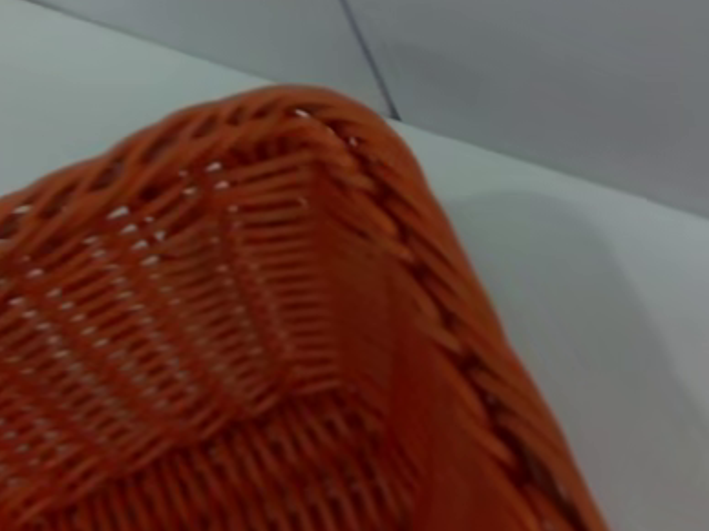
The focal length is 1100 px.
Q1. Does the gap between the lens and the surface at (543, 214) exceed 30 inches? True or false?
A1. False.

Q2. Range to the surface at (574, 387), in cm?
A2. 31.3

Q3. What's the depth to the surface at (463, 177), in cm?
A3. 35.2

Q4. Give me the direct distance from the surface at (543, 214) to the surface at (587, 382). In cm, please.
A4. 5.3

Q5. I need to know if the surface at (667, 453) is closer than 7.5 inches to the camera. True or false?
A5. False.

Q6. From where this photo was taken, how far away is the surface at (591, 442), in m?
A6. 0.305

